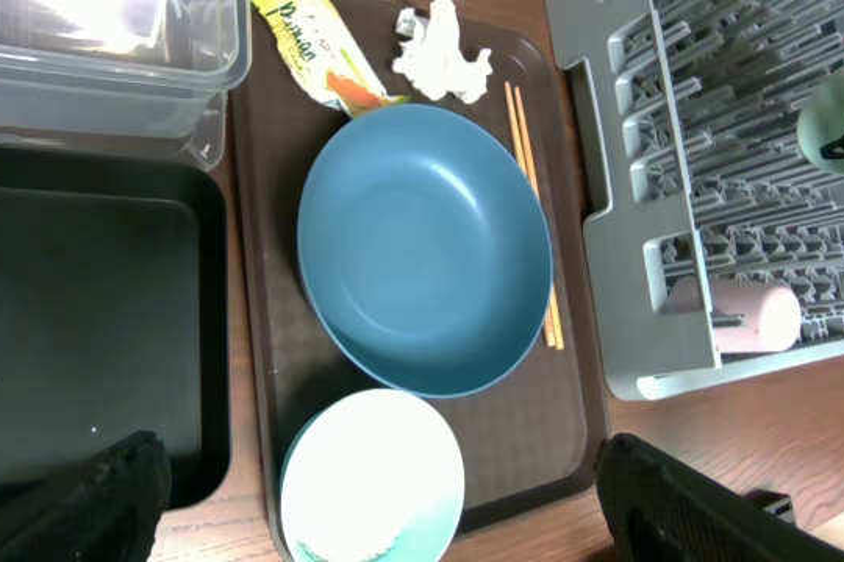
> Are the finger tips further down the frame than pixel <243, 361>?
yes
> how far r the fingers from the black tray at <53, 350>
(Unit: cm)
25.2
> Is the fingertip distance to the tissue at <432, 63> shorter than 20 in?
yes
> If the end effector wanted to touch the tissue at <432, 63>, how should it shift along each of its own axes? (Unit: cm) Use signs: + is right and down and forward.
[3.8, -5.2, 35.6]
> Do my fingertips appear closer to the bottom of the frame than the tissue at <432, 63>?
yes
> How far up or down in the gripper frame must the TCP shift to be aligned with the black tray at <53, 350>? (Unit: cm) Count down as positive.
8.2
